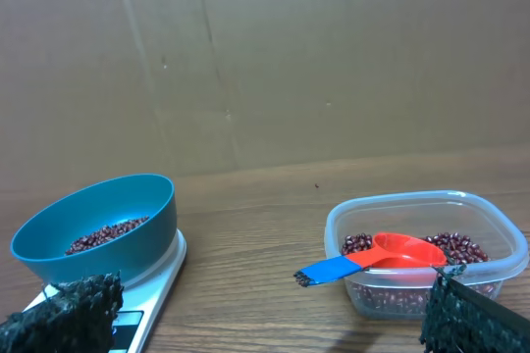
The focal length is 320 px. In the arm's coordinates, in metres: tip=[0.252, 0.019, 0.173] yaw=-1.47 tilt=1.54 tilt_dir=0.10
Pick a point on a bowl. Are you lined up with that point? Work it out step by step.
Bowl: at (96, 227)
Where the gripper would land if lowered vertically: below the picture
Error right in the picture ≈ -0.259 m
Error up in the picture ≈ 0.270 m
Picture right, in the arm's axes = (cos(yaw), sin(yaw)) = (cos(-1.47), sin(-1.47)) = (0.101, -0.995)
Picture up, in the arm's axes = (-sin(yaw), cos(yaw)) = (0.995, 0.101)
Move = error right · picture right + error up · picture up = -0.259 · (0.101, -0.995) + 0.270 · (0.995, 0.101) = (0.242, 0.285) m
Goal = tip + move = (0.252, 0.019) + (0.242, 0.285) = (0.494, 0.304) m
Distance to move = √(0.242² + 0.285²) = 0.374 m
Lined up (within 0.02 m)? 0.374 ≥ 0.02, so no
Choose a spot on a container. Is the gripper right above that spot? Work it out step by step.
Container: at (397, 301)
Where the gripper would land if lowered vertically: below the picture
Error right in the picture ≈ 0.079 m
Error up in the picture ≈ 0.122 m
Picture right, in the arm's axes = (cos(yaw), sin(yaw)) = (cos(-1.47), sin(-1.47)) = (0.101, -0.995)
Picture up, in the arm's axes = (-sin(yaw), cos(yaw)) = (0.995, 0.101)
Move = error right · picture right + error up · picture up = 0.079 · (0.101, -0.995) + 0.122 · (0.995, 0.101) = (0.129, -0.066) m
Goal = tip + move = (0.252, 0.019) + (0.129, -0.066) = (0.381, -0.047) m
Distance to move = √(0.129² + (-0.066)²) = 0.145 m
Lined up (within 0.02 m)? 0.145 ≥ 0.02, so no
